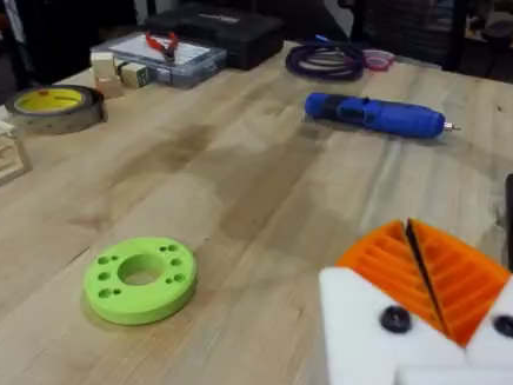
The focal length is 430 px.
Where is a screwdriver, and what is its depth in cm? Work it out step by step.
Position in the image: (406, 119)
Edges: (304, 106), (456, 126)
Size in the image = √((456 − 304)² + (126 − 106)²) = 153 px
True size ≈ 23.5 cm
Depth = focal length × true size / size in the image = 430 × 23.5 / 153 = 66.0 cm
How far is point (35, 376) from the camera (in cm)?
29.7
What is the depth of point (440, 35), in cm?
150.0
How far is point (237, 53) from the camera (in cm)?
77.5
